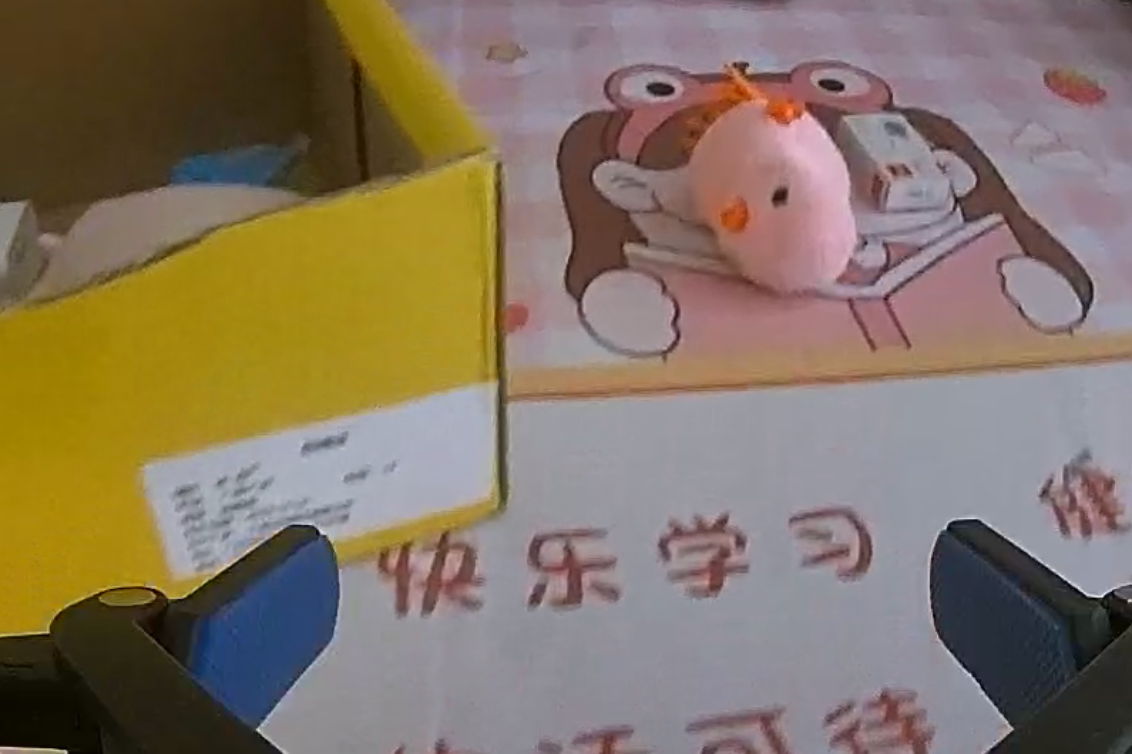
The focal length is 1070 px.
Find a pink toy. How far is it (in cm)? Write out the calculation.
Location: (772, 189)
Edges: (693, 148), (856, 229)
Apparent span = √((856 − 693)² + (229 − 148)²) = 182 px
Physical span ≈ 6.5 cm
Distance from the camera = focal length × physical span ÷ apparent span = 1070 × 6.5 ÷ 182 = 38.2 cm
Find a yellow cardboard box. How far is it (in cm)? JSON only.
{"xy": [4, 465], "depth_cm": 19.6}
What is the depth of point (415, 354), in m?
0.241
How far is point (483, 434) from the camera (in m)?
0.268
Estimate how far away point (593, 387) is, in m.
0.336
